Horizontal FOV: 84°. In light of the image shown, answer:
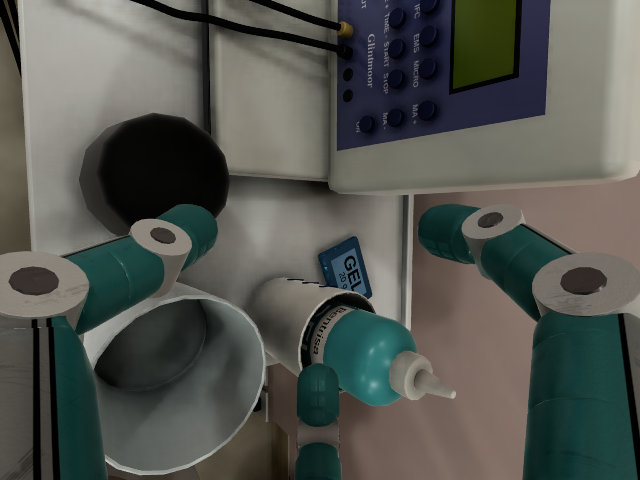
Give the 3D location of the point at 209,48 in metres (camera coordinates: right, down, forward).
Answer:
(-0.078, -0.135, 0.250)

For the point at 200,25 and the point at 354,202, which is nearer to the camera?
the point at 200,25

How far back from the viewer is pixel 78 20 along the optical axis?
220 millimetres

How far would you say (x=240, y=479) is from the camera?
1297mm

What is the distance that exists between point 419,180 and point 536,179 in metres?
0.069

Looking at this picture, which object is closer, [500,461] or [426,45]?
[426,45]

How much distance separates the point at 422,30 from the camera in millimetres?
224

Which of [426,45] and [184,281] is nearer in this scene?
[426,45]

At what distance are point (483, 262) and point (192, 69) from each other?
0.253 meters

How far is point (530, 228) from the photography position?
3.53 inches

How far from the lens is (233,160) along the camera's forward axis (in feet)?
0.829

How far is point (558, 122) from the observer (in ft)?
0.589

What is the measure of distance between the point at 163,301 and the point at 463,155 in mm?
188

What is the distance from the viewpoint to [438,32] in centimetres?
22.0

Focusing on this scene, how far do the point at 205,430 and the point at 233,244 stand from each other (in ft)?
0.442

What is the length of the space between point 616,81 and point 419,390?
0.580ft

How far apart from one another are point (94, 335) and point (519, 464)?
0.479m

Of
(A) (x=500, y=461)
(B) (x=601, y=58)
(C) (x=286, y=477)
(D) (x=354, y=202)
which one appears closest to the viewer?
(B) (x=601, y=58)

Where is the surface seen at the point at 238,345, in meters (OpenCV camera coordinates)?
(-0.054, 0.070, 0.234)

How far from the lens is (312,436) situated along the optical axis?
0.452ft

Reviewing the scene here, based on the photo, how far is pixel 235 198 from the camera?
0.287m

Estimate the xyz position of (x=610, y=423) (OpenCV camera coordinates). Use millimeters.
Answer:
(40, 25, 48)

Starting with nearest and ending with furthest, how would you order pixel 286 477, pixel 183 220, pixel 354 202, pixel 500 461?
pixel 183 220
pixel 354 202
pixel 500 461
pixel 286 477
